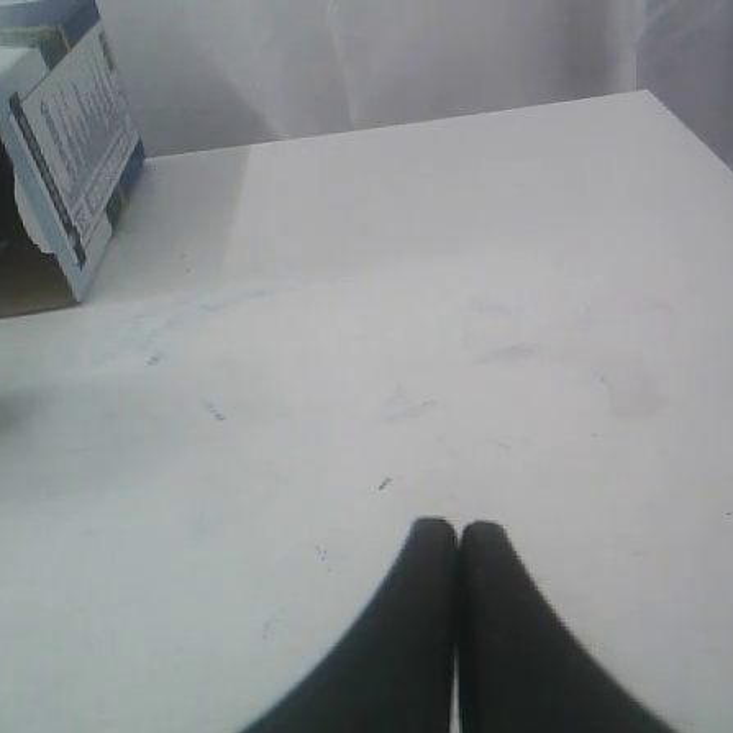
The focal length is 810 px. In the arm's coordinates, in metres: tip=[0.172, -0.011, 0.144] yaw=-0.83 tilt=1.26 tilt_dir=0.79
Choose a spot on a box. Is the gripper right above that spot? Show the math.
Box: at (25, 156)
Where the gripper would land: below the image
Error right in the image ≈ -0.241 m
Error up in the image ≈ 0.344 m
Image right, in the arm's axes = (cos(yaw), sin(yaw)) = (cos(-0.83), sin(-0.83)) = (0.675, -0.738)
Image up, in the arm's axes = (-sin(yaw), cos(yaw)) = (0.738, 0.675)
Move = error right × image right + error up × image up = -0.241 × (0.675, -0.738) + 0.344 × (0.738, 0.675) = (0.091, 0.410) m
New position = tip + move = (0.172, -0.011) + (0.091, 0.410) = (0.263, 0.399) m
Distance to move = √(0.091² + 0.410²) = 0.420 m
Lined up (within 0.02 m)? 0.420 ≥ 0.02, so no
